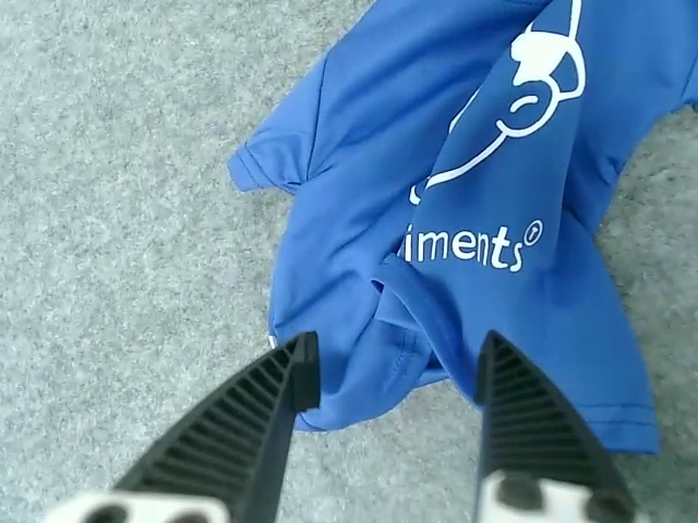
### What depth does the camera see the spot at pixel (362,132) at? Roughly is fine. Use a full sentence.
From the lens, the spot at pixel (362,132) is about 25cm away.

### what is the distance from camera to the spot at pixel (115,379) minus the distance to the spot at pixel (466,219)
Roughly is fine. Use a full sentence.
The front-to-back separation from the spot at pixel (466,219) back to the spot at pixel (115,379) is 9cm.

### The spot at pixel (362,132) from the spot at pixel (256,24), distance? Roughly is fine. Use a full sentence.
The direct distance between the spot at pixel (362,132) and the spot at pixel (256,24) works out to 11cm.

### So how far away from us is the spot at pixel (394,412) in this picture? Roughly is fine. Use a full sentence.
The spot at pixel (394,412) appears at a camera distance of 27cm.

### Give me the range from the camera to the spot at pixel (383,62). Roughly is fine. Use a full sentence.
The photo places the spot at pixel (383,62) at a depth of 24cm.

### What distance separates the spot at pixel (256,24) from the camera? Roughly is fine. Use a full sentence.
From the lens, the spot at pixel (256,24) is about 30cm away.

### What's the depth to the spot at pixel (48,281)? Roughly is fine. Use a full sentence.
In camera coordinates, the spot at pixel (48,281) has a depth of 33cm.

